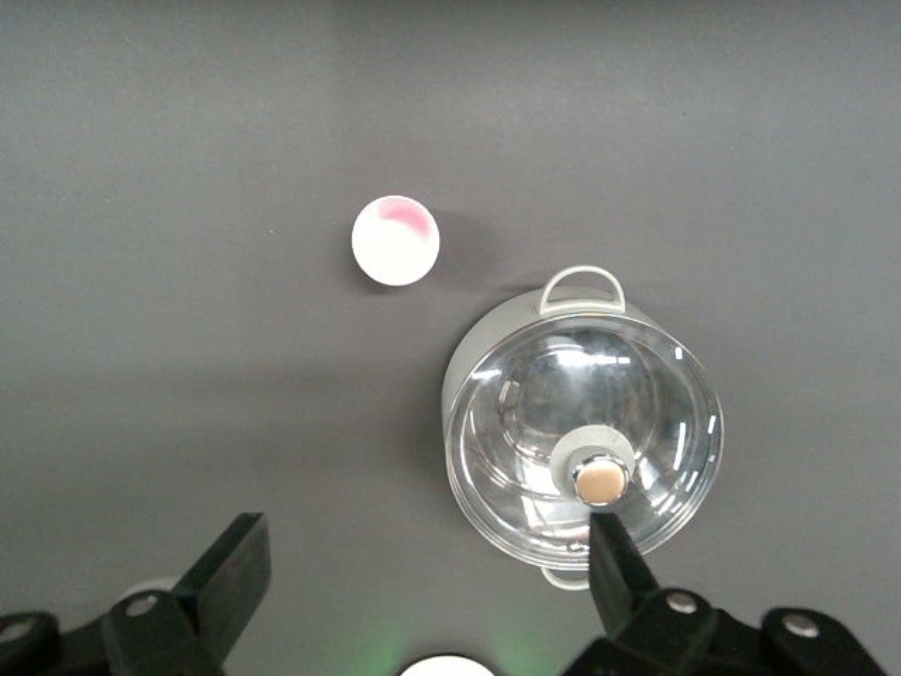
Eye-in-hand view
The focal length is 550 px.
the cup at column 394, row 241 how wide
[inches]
3.1 inches wide.
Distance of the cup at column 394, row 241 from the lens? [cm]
It's 50.8 centimeters away.
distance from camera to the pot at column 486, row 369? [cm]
Somewhere near 45.5 centimeters.
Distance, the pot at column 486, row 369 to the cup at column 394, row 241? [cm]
About 15.2 centimeters apart.
